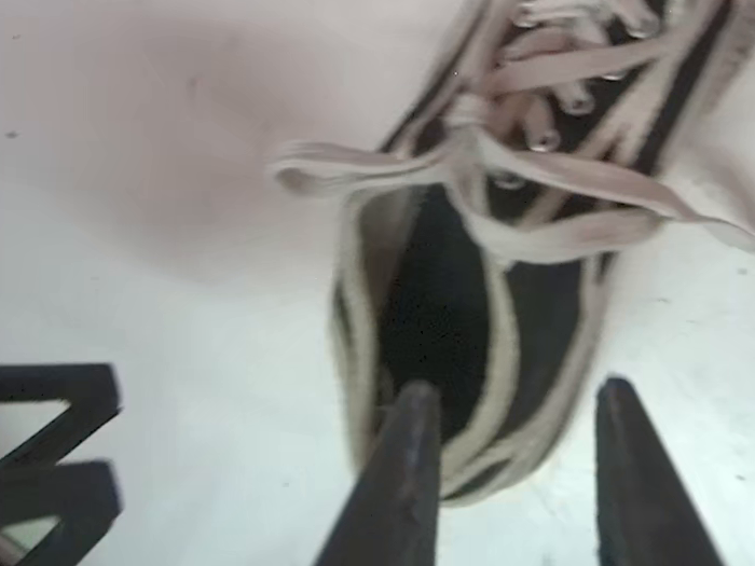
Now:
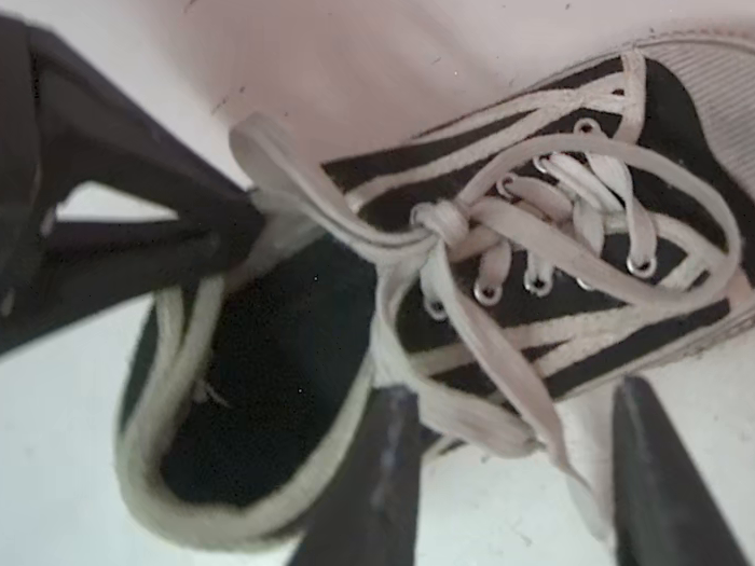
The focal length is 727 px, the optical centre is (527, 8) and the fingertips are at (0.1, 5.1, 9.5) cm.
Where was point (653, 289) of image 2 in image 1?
[664, 35]
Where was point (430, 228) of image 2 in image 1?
[461, 122]
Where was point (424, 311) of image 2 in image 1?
[502, 188]
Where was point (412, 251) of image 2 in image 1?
[460, 150]
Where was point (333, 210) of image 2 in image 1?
[383, 168]
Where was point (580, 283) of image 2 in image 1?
[608, 77]
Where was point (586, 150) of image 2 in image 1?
out of view
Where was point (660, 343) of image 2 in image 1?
[701, 69]
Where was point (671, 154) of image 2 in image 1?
out of view
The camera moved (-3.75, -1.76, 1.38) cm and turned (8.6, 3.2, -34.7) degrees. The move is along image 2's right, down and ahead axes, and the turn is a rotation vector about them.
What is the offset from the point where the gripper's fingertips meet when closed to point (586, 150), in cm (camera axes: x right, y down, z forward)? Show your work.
Match in image 1: out of view, so can't triangulate
Depth: about 24.5 cm
Right of the camera: about 2.0 cm
Down from the camera: about 4.5 cm
From the fingertips = (right, down, depth) - fingertips = (2.0, 4.5, 24.5) - (0.1, 5.1, 9.5) = (1.9, -0.6, 15.0) cm
If I closed now, would that point be between the fingertips? no
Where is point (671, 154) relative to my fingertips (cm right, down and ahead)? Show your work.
Match in image 1: out of view, so can't triangulate
Depth: about 25.5 cm
Right of the camera: about 5.1 cm
Down from the camera: about 4.8 cm
From the fingertips = (right, down, depth) - fingertips = (5.1, 4.8, 25.5) - (0.1, 5.1, 9.5) = (5.0, -0.3, 16.0) cm
If I closed now, would that point be between the fingertips? no
